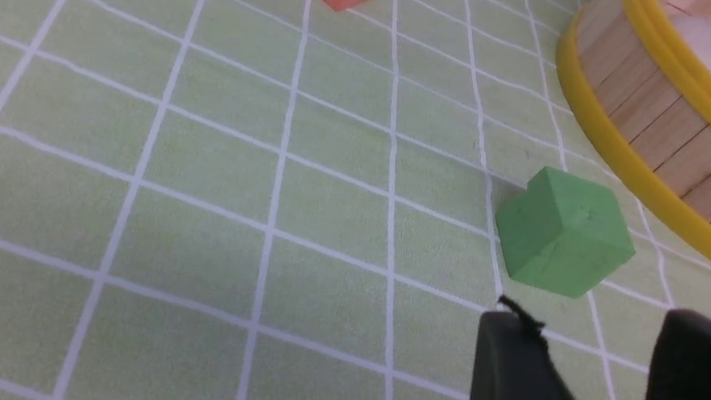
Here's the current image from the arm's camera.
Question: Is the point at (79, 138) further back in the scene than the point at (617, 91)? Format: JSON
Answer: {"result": false}

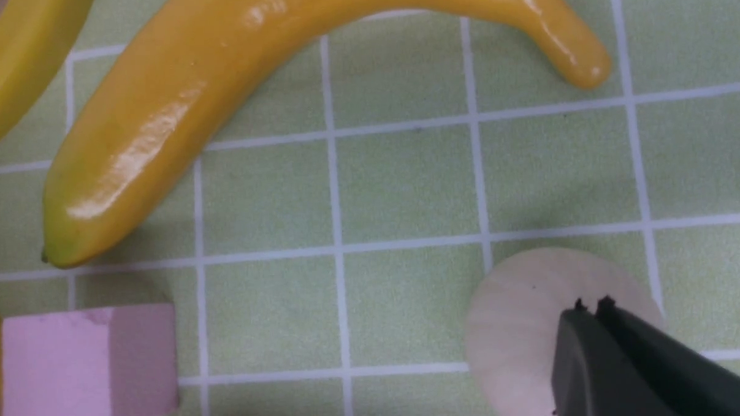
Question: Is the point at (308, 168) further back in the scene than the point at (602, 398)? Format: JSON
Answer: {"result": true}

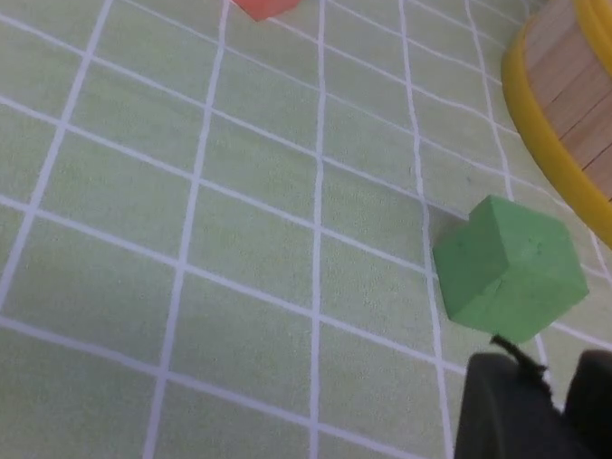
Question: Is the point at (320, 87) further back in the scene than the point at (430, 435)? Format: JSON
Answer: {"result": true}

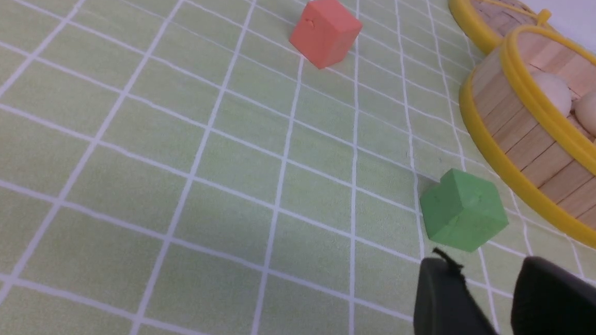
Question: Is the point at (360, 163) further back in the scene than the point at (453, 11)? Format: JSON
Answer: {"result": false}

